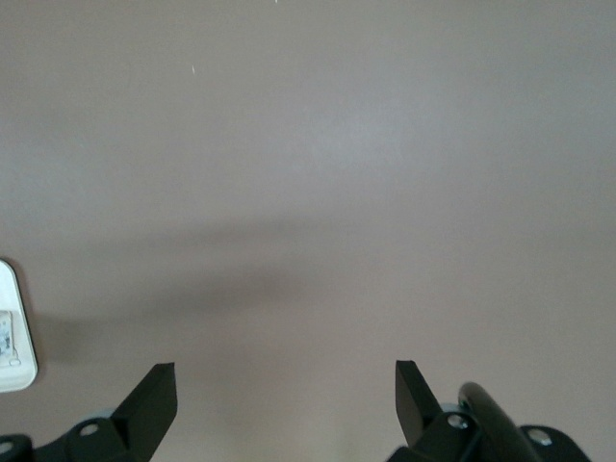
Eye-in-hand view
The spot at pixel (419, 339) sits 619mm from the camera.
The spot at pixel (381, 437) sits 646mm from the camera.
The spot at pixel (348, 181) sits 576mm from the camera.
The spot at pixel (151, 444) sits 126mm from the camera.
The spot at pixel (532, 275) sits 606mm from the camera.
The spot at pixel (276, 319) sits 608mm from the camera.
